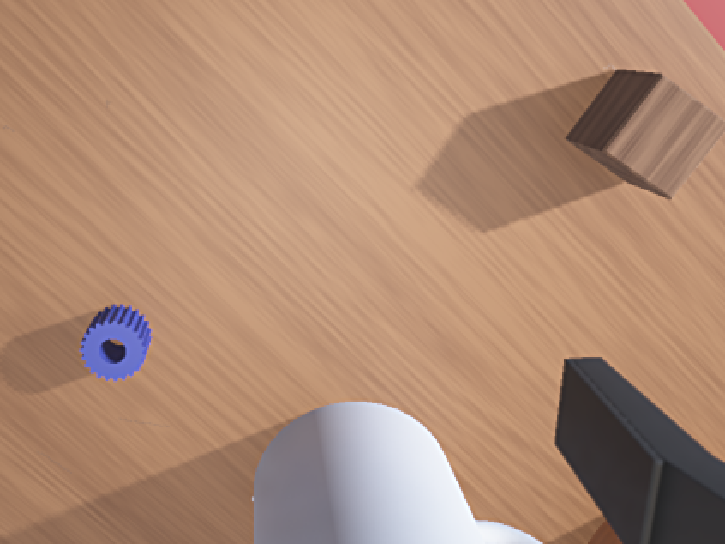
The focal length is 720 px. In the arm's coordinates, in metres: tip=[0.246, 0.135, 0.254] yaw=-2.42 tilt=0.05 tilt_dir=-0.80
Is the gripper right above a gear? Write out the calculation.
Gear: at (112, 352)
Going straight down, the gripper lands at: (252, 185)
Gap right in the image ≈ -0.059 m
Gap up in the image ≈ -0.068 m
Image right, in the arm's axes = (cos(yaw), sin(yaw)) = (cos(-2.42), sin(-2.42)) = (-0.751, -0.661)
Image up, in the arm's axes = (-sin(yaw), cos(yaw)) = (0.661, -0.751)
Move = gap right × image right + gap up × image up = -0.059 × (-0.751, -0.661) + (-0.068) × (0.661, -0.751) = (-0.001, 0.090) m
Goal = tip + move = (0.246, 0.135) + (-0.001, 0.090) = (0.245, 0.225) m
Length of the move = √((-0.001)² + 0.090²) = 0.090 m
Lined up (within 0.02 m)? 0.090 ≥ 0.02, so no
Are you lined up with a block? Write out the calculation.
Block: at (647, 131)
Going straight down, the gripper lands at: (252, 185)
Gap right in the image ≈ 0.140 m
Gap up in the image ≈ 0.025 m
Image right, in the arm's axes = (cos(yaw), sin(yaw)) = (cos(-2.42), sin(-2.42)) = (-0.751, -0.661)
Image up, in the arm's axes = (-sin(yaw), cos(yaw)) = (0.661, -0.751)
Move = gap right × image right + gap up × image up = 0.140 × (-0.751, -0.661) + 0.025 × (0.661, -0.751) = (-0.089, -0.111) m
Goal = tip + move = (0.246, 0.135) + (-0.089, -0.111) = (0.157, 0.024) m
Length of the move = √((-0.089)² + (-0.111)²) = 0.142 m
Lined up (within 0.02 m)? 0.142 ≥ 0.02, so no
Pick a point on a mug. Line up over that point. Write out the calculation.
Mug: at (379, 512)
Going straight down, the gripper lands at: (252, 185)
Gap right in the image ≈ 0.042 m
Gap up in the image ≈ -0.097 m
Image right, in the arm's axes = (cos(yaw), sin(yaw)) = (cos(-2.42), sin(-2.42)) = (-0.751, -0.661)
Image up, in the arm's axes = (-sin(yaw), cos(yaw)) = (0.661, -0.751)
Move = gap right × image right + gap up × image up = 0.042 × (-0.751, -0.661) + (-0.097) × (0.661, -0.751) = (-0.096, 0.045) m
Goal = tip + move = (0.246, 0.135) + (-0.096, 0.045) = (0.150, 0.180) m
Length of the move = √((-0.096)² + 0.045²) = 0.106 m
Lined up before moving (within 0.02 m)? 0.106 ≥ 0.02, so no
